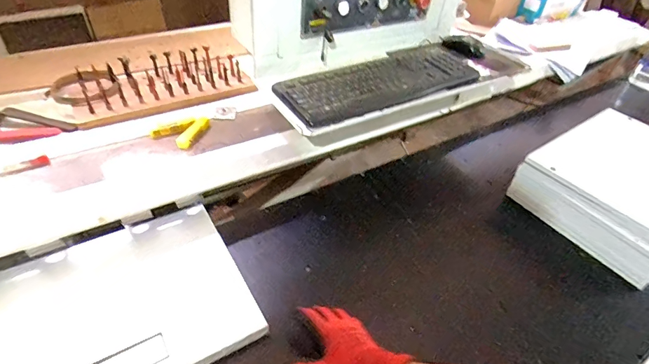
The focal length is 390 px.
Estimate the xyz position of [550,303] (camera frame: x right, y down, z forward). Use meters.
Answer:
(0.470, 0.253, 0.818)

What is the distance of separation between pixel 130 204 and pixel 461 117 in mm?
1353

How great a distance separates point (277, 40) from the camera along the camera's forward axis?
2.730 feet

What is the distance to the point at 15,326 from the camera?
57.8 centimetres

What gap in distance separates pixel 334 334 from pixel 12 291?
512 millimetres

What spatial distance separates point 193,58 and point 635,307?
107.7 centimetres

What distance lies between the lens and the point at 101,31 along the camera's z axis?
213.5 centimetres

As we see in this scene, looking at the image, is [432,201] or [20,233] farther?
[432,201]

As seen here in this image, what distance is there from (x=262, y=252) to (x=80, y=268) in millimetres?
304

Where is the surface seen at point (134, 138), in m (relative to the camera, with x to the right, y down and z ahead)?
(-0.379, -0.088, 0.787)

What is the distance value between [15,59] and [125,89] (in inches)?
14.94

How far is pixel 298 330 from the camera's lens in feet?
2.122

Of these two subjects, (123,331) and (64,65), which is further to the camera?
(64,65)

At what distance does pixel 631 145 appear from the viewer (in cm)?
98.2

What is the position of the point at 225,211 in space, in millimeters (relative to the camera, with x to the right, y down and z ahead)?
(-279, 84, 1108)

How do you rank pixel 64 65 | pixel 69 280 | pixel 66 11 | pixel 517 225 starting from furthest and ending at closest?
pixel 66 11 > pixel 64 65 > pixel 517 225 > pixel 69 280

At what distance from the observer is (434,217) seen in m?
0.936

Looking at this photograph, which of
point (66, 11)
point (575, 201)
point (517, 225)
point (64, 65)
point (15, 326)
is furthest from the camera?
point (66, 11)

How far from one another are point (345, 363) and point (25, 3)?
239.6 cm

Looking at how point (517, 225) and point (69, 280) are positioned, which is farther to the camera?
point (517, 225)

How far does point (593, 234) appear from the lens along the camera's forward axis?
2.532 ft

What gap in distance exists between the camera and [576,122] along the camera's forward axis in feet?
4.407

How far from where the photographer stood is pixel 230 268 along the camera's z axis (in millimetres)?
672
